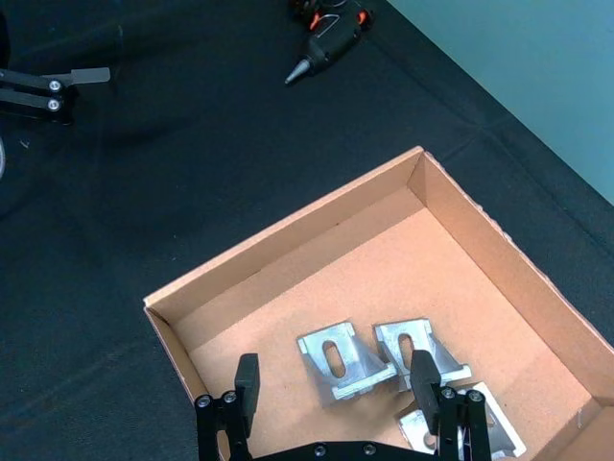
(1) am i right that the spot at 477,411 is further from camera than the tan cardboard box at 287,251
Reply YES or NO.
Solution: NO.
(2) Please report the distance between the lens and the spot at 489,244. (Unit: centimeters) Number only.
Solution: 24.3
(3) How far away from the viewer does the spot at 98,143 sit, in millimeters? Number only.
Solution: 286
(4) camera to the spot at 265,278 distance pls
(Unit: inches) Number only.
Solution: 9.8
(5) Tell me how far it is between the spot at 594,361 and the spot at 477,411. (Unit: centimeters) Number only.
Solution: 14.3
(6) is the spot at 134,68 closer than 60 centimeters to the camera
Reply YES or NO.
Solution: YES.
